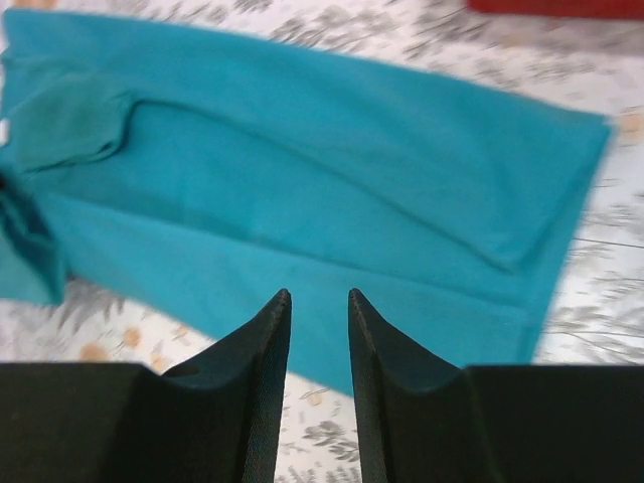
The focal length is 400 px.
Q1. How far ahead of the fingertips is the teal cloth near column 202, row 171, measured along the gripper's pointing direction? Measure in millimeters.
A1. 188 mm more.

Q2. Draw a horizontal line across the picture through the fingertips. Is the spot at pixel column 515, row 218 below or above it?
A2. The spot at pixel column 515, row 218 appears above the fingertips in the picture.

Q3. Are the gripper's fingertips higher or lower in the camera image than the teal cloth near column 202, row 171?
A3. The gripper's fingertips are lower in the camera image.

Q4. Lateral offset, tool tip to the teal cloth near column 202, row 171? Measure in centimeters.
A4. That's 10.3 cm left.

